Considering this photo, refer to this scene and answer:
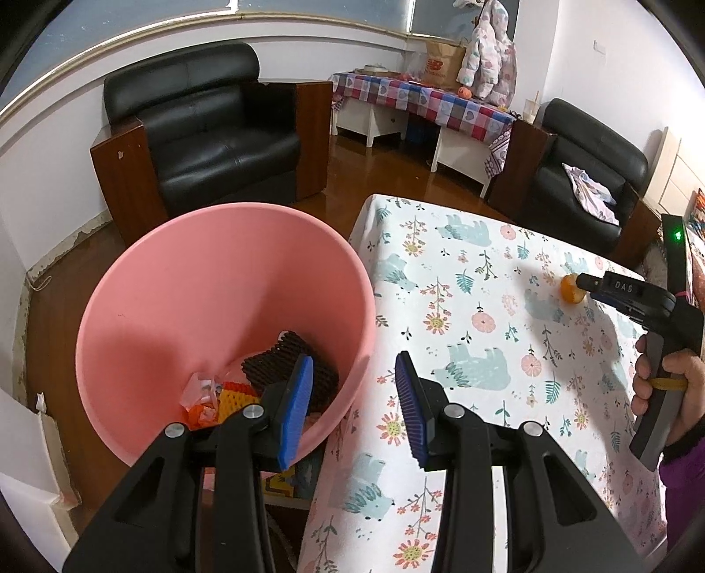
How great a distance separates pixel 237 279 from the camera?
27.2 centimetres

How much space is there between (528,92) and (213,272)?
200.7 cm

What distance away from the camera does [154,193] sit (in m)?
0.638

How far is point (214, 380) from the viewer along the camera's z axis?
29.6 cm

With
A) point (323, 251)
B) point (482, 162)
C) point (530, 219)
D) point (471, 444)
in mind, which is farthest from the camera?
point (482, 162)

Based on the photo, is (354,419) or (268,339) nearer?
(354,419)

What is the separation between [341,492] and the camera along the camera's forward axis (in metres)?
0.120

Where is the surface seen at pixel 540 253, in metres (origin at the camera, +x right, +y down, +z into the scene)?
(0.235, -0.046, 0.280)

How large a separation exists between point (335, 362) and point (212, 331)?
15.5 cm

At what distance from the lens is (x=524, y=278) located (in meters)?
0.253

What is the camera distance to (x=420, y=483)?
0.128 meters

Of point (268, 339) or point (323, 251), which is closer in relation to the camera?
point (323, 251)

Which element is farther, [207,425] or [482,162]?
[482,162]

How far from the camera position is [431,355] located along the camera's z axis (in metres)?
0.188

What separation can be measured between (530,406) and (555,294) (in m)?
0.148

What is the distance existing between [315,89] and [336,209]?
54.2cm

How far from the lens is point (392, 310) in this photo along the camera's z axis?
201mm

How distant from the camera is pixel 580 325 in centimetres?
21.7

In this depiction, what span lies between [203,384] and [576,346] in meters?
0.408

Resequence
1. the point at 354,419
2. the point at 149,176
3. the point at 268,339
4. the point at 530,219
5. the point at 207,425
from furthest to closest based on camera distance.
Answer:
1. the point at 530,219
2. the point at 149,176
3. the point at 268,339
4. the point at 207,425
5. the point at 354,419

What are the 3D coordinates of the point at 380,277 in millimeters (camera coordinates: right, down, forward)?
(22, -11, 223)

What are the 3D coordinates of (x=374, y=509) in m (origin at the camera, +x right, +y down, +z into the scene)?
(0.011, 0.118, 0.110)

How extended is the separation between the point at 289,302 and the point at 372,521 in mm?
227
